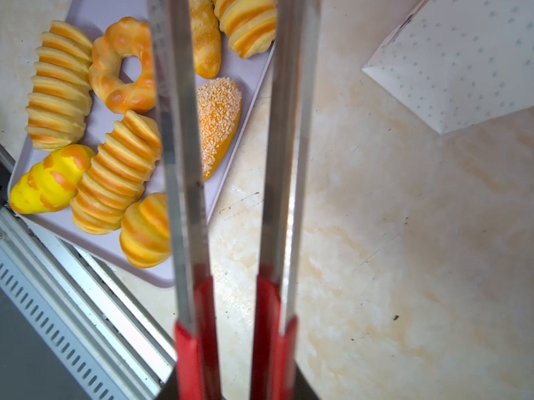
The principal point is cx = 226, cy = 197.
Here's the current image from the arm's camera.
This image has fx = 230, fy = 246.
Question: Work out the vector from the gripper's fingertips to the yellow bun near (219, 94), giving x, y, z in inches along the camera axes x right, y up, z backward.
Answer: (-0.5, 5.8, -5.3)

Question: how far away is the bread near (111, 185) from the gripper's fingertips in x, y and z? use inches and camera axes x right, y up, z backward, measuring from the fingertips.
Answer: (-5.3, 2.5, -6.2)

